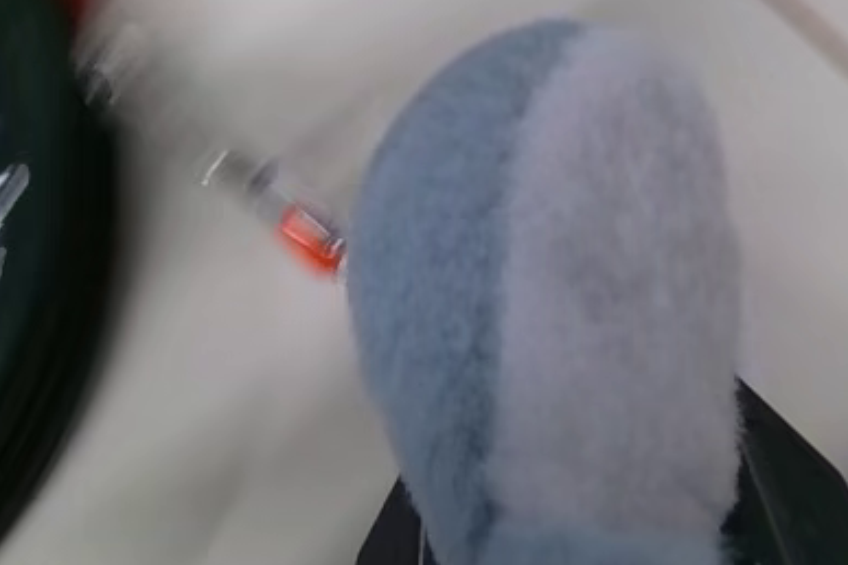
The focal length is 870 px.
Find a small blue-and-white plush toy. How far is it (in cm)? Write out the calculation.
Position in the image: (544, 285)
Edges: (390, 435), (732, 371)
Apparent size = √((732 - 390)² + (435 - 371)²) = 348 px
Real size ≈ 2.7 cm
Depth = focal length · real size / apparent size = 870 · 2.7 / 348 = 6.8 cm
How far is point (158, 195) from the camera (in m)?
0.12
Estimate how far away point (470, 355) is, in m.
0.06
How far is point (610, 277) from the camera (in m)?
0.07
